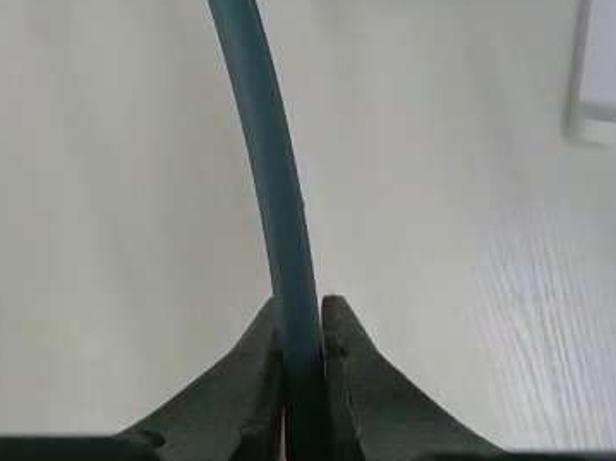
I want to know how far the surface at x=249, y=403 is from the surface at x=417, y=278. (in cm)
They're about 34.2 cm apart.
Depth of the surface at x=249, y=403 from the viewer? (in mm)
It's 88 mm away.
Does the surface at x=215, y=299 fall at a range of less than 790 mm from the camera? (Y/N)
Y
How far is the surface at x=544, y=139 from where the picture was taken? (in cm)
About 41.6 cm.
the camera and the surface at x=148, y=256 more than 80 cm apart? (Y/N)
N
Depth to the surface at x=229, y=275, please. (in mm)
It's 439 mm away.
